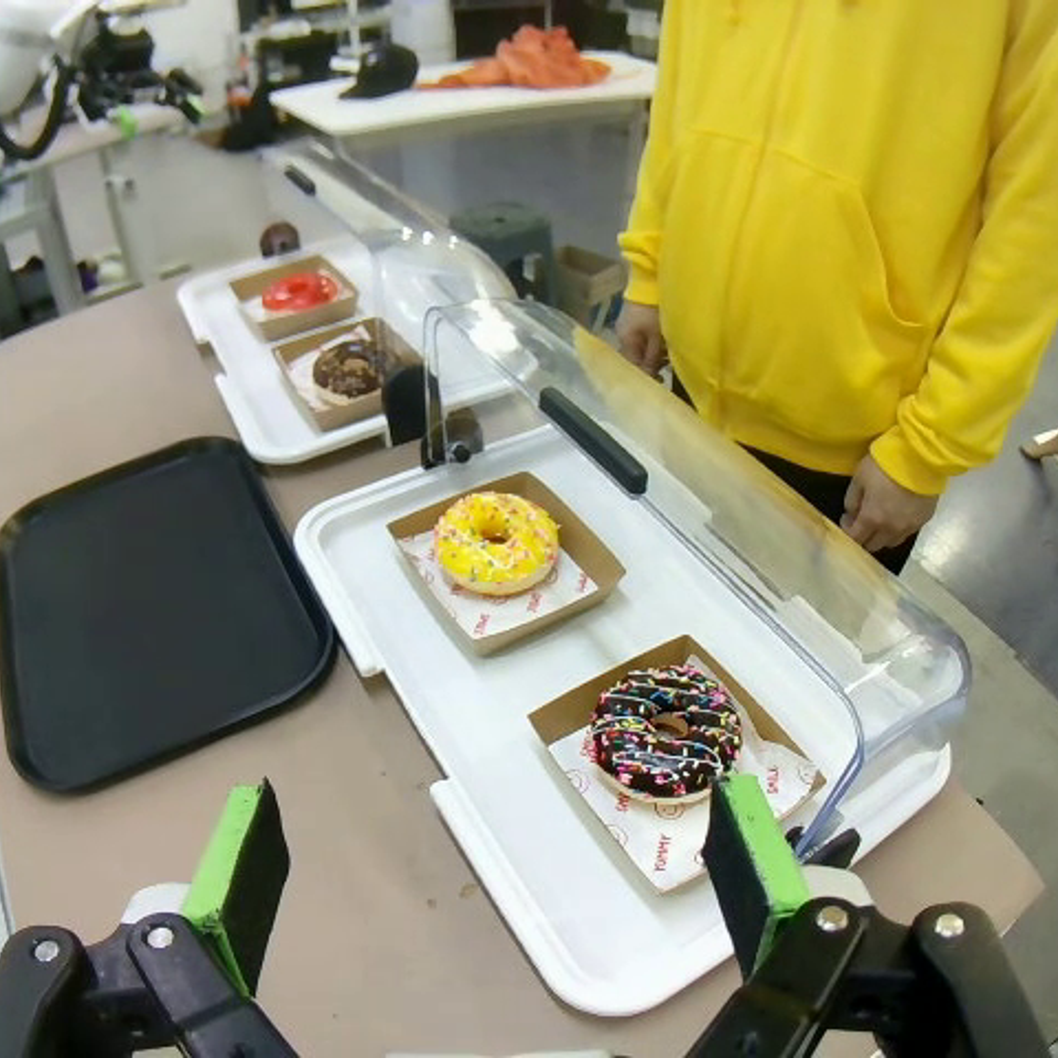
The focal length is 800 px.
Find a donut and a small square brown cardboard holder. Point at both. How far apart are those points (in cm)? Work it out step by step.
Donut: at (664, 728), depth: about 46.7 cm
Small square brown cardboard holder: at (585, 549), depth: about 60.1 cm
Difference in the image plane: about 11.4 cm
Depth difference = 60.1 - 46.7 = 13.4 cm
Straight-line distance = sqrt(difference in the image plane^2 + depth difference^2) = sqrt(11.4^2 + 13.4^2) = 17.6 cm
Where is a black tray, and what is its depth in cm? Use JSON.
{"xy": [159, 616], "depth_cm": 57.8}
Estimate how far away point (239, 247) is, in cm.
320.8
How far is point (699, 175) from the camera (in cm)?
65.4
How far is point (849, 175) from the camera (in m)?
0.535
